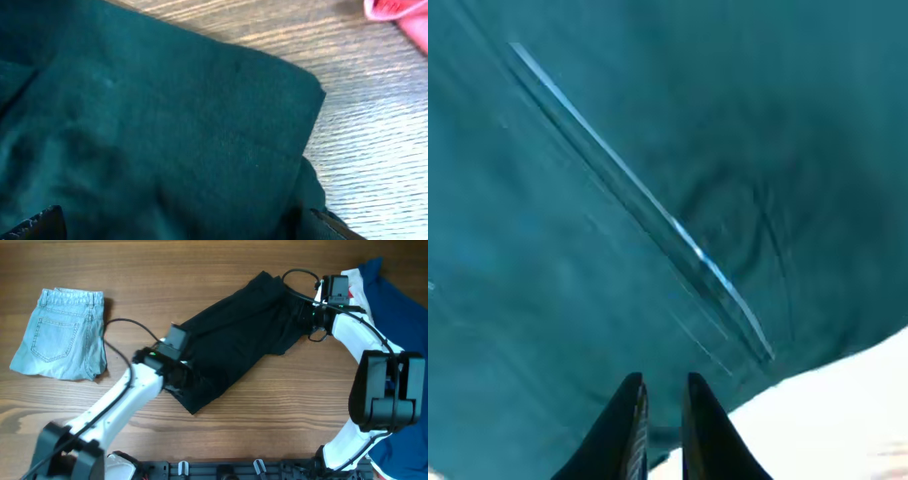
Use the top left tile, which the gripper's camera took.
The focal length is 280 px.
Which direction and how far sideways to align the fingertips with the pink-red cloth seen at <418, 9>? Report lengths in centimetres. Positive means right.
9.4
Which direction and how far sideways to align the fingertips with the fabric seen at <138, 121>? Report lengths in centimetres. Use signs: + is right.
-2.3
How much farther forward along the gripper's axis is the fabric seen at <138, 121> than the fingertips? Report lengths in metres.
0.049
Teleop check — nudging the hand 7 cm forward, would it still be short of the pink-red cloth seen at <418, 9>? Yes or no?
No
